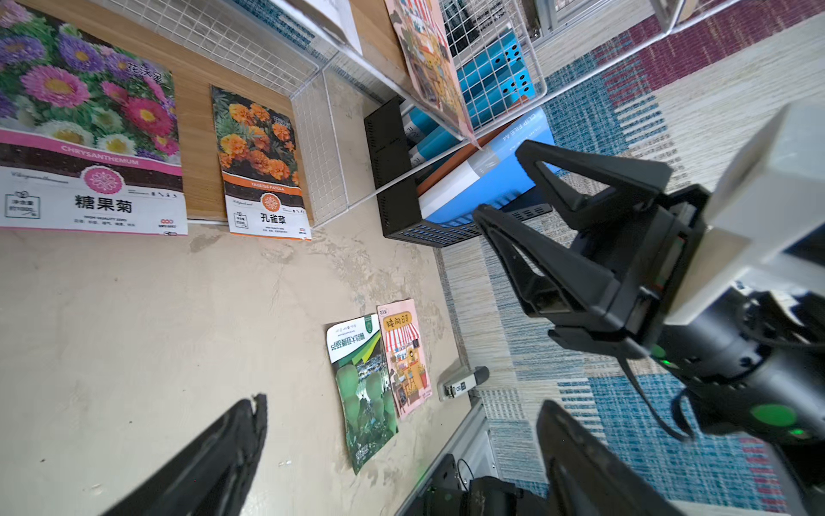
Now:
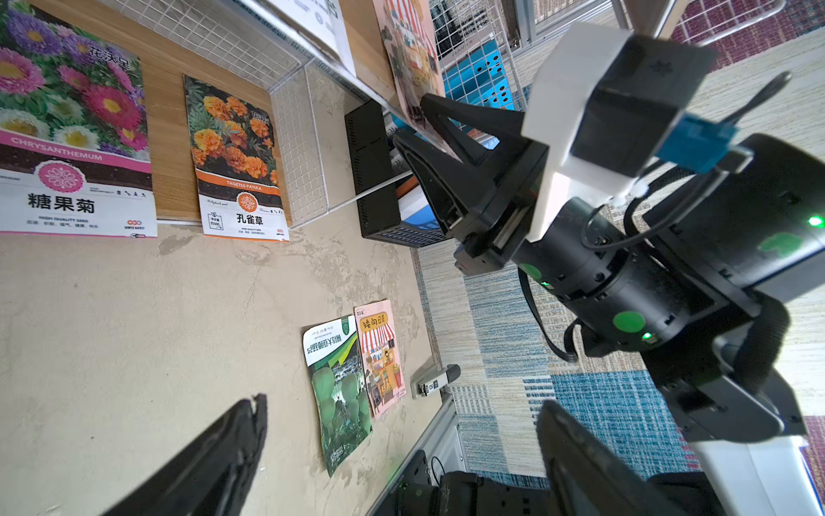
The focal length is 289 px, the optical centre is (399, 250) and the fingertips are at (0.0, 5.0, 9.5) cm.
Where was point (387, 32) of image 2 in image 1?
[397, 16]
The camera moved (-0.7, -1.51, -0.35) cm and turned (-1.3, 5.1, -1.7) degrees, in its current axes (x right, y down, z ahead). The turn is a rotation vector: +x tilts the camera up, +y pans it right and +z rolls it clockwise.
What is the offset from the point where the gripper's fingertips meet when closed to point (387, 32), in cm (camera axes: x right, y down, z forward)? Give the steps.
In image 1: (397, 16)
Lens distortion: small
Without the rotation = (397, 16) rotated by (1.3, -5.1, 1.7) degrees = (378, 4)
Shift in y = 4 - 32 = -28 px
Pixels from centre = 4 - 250 = -246 px
Depth = (focal length * move down - pixels from centre * move ahead) / shift = (289 * (-1.51) - (-246) * (-0.35)) / (-28) = (-436.39 - 86.1) / (-28) = -522.49 / (-28) = 18.7 cm
Right of the camera: about -0.7 cm
Down from the camera: about -13.3 cm
From the fingertips = (right, down, depth) - fingertips = (-0.7, -13.3, 18.7) - (0.0, 5.0, 9.5) = (-0.7, -18.3, 9.2) cm
Between the fingers? no
